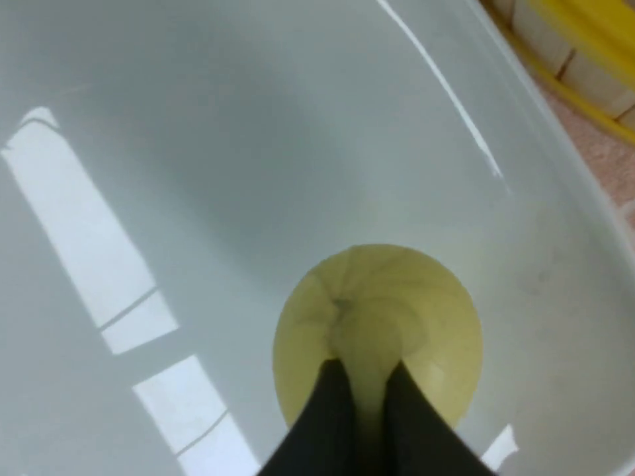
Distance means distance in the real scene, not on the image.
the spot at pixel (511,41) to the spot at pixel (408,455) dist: 12 cm
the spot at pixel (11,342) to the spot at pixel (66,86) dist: 9 cm
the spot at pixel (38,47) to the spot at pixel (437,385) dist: 18 cm
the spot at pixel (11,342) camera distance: 22 cm
